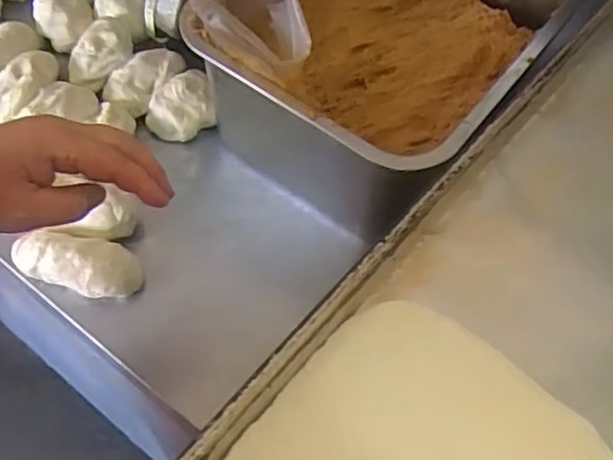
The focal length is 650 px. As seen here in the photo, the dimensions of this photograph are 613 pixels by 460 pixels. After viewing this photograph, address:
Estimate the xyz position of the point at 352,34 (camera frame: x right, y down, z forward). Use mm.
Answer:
(46, -194, 648)

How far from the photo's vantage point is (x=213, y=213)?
0.625 m

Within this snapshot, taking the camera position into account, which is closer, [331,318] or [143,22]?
[331,318]

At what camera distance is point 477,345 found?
15.12 inches

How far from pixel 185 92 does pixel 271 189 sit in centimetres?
13.0

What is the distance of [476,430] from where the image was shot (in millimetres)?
354

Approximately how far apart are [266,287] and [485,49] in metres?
0.324

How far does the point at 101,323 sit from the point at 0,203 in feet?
0.821

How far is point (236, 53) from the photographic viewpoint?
19.84 inches

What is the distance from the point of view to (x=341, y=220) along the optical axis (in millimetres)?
645

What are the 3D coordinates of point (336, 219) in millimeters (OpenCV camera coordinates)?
(29, -10, 646)

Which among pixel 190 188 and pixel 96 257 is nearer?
pixel 96 257

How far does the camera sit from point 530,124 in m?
0.483

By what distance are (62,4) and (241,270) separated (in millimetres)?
354

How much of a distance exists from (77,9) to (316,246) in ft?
1.197

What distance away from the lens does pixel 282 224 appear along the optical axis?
2.068 feet

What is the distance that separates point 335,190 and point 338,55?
135mm

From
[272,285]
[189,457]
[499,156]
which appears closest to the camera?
[189,457]

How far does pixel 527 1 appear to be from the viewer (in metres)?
0.685

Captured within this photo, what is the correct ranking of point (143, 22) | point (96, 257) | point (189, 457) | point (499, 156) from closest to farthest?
point (189, 457) < point (499, 156) < point (96, 257) < point (143, 22)

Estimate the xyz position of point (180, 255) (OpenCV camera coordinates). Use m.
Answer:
(-0.117, 0.024, 0.607)

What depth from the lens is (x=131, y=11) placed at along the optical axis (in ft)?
2.302

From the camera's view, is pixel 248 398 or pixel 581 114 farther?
pixel 581 114
